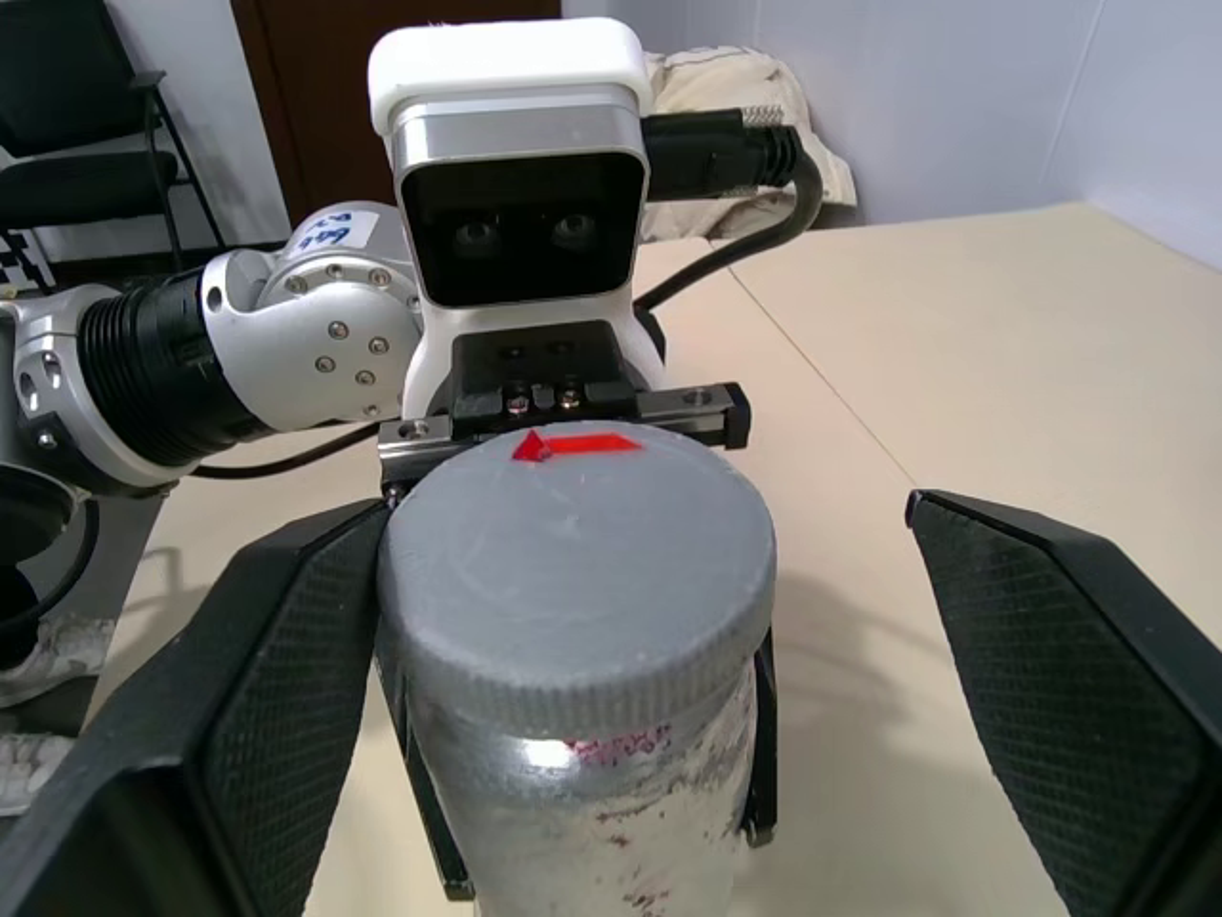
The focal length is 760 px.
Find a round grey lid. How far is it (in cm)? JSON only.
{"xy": [575, 593], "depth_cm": 8.2}
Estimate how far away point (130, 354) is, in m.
0.219
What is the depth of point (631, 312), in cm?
16.8
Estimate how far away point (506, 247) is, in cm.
14.1
